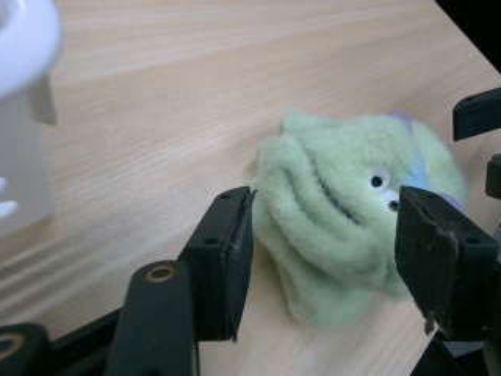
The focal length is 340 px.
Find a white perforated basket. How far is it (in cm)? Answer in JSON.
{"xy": [14, 35], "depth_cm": 5.3}
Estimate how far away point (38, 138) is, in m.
0.078
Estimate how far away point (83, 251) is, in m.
0.117
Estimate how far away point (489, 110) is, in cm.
18.6
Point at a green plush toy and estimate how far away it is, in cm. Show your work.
Pixel: (337, 166)
Edges: (359, 118), (359, 314)
Apparent size = 314 - 118 = 196 px
Physical size ≈ 8.1 cm
Depth = focal length * physical size / apparent size = 340 * 8.1 / 196 = 14.1 cm
